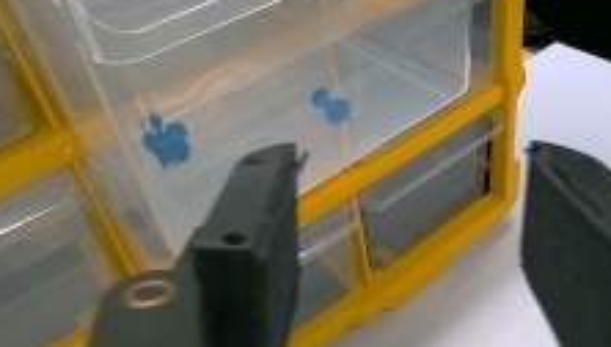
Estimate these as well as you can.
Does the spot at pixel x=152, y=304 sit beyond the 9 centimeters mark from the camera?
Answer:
No.
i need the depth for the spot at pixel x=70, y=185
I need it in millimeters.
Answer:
231 millimeters.
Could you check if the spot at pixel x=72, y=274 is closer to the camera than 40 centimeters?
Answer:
Yes.
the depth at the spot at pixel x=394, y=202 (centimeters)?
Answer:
34.3 centimeters.
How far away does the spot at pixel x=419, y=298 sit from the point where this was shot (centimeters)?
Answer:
39.8 centimeters.
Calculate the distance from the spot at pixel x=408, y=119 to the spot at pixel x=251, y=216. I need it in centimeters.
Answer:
11.8 centimeters.
